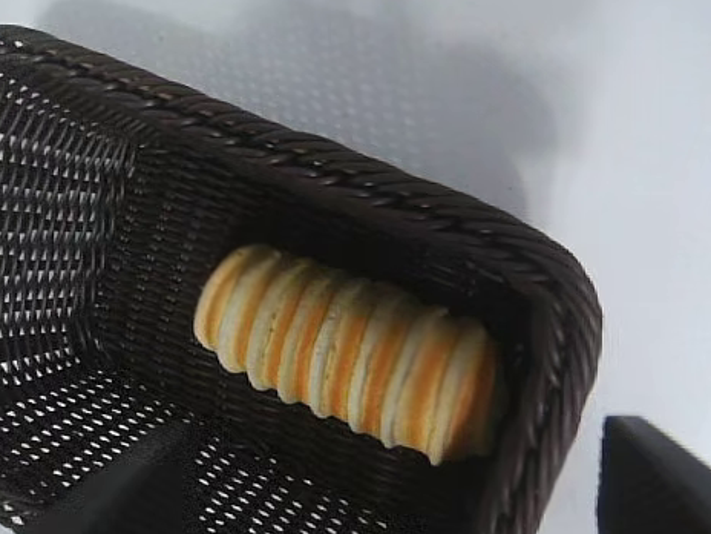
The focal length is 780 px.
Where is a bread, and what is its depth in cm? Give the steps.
Pixel: (345, 350)
Edge pixels: (202, 289), (499, 412)
Span in pixels = sqrt((499 - 202)^2 + (412 - 289)^2) = 321 px
Actual span ≈ 13.1 cm
Distance from the camera = focal length * actual span / span in pixels = 780 * 13.1 / 321 = 31.8 cm
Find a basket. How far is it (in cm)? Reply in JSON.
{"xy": [25, 232], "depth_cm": 35.2}
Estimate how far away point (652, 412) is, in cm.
30.7
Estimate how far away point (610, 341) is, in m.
0.312
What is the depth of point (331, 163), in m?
0.243
